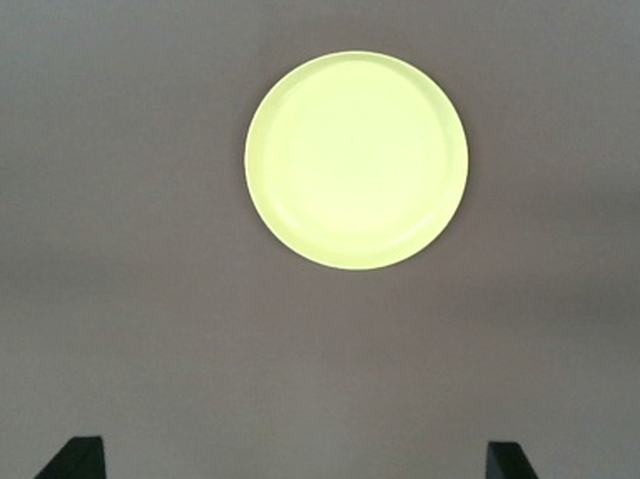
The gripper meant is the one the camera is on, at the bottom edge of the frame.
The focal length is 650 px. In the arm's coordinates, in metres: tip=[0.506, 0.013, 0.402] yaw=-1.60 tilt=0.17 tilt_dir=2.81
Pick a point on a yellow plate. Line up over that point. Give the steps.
Yellow plate: pixel (358, 144)
Going straight down, the gripper lands at: (351, 162)
Error right in the picture: about 0.007 m
Error up in the picture: about 0.015 m
Picture right, in the arm's axes = (cos(yaw), sin(yaw)) = (cos(-1.60), sin(-1.60)) = (-0.029, -1.000)
Picture up, in the arm's axes = (-sin(yaw), cos(yaw)) = (1.000, -0.029)
Move = error right * picture right + error up * picture up = 0.007 * (-0.029, -1.000) + 0.015 * (1.000, -0.029) = (0.015, -0.007) m
Goal = tip + move = (0.506, 0.013) + (0.015, -0.007) = (0.521, 0.006) m
Length of the move = sqrt(0.015^2 + (-0.007)^2) = 0.017 m
Lined up to begin with (within 0.02 m)? 0.017 < 0.02, so yes
